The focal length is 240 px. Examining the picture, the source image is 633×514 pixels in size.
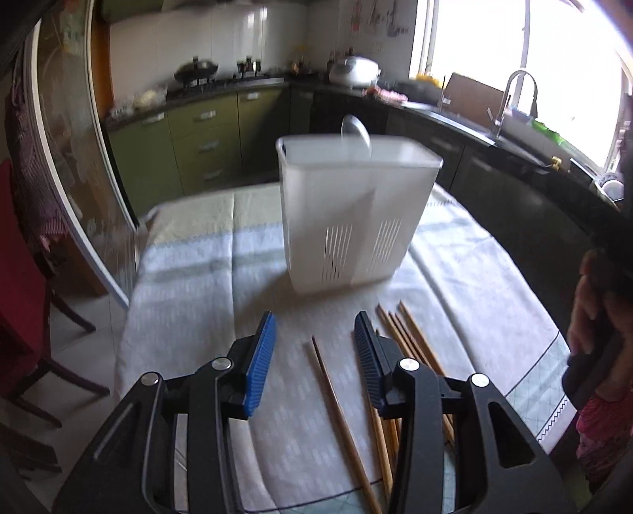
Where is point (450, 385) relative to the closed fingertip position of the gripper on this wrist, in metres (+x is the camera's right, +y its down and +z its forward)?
(0.050, 0.012, -0.060)

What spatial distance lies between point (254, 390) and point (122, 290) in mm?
1046

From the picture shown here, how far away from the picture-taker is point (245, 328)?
23.9 centimetres

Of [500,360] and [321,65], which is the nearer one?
[500,360]

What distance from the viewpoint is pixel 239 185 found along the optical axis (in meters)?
1.75

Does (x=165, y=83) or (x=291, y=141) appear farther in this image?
(x=165, y=83)

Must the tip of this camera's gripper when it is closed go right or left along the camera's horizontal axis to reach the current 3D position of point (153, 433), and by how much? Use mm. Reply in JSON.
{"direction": "left", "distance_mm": 45}

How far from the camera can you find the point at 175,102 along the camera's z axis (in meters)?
1.05

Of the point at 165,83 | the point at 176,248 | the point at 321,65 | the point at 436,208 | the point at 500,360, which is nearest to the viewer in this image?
the point at 500,360

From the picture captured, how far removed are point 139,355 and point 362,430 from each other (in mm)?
239

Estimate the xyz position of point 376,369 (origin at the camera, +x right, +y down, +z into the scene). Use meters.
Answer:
(0.023, 0.040, 0.081)

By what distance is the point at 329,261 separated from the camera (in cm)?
23.9

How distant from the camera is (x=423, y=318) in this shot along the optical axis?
0.837ft

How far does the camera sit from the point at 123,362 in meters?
0.19

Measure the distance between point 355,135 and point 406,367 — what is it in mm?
204

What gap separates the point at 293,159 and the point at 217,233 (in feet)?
0.63

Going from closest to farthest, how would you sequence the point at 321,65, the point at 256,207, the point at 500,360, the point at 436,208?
the point at 500,360 < the point at 256,207 < the point at 436,208 < the point at 321,65

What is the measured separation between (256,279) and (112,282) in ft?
2.52

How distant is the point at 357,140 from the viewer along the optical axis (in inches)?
8.29

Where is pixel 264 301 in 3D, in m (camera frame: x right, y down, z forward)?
(-0.055, 0.047, 0.264)

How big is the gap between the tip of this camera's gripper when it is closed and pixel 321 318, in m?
0.13

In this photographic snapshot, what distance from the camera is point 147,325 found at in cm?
22.6

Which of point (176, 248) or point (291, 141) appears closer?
point (291, 141)

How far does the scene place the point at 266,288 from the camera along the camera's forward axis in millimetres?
277

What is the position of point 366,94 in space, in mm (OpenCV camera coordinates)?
(252, -797, 965)

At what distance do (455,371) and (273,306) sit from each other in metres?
0.21

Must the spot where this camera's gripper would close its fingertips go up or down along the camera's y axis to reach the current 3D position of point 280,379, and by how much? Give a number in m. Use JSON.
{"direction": "down", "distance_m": 0.076}
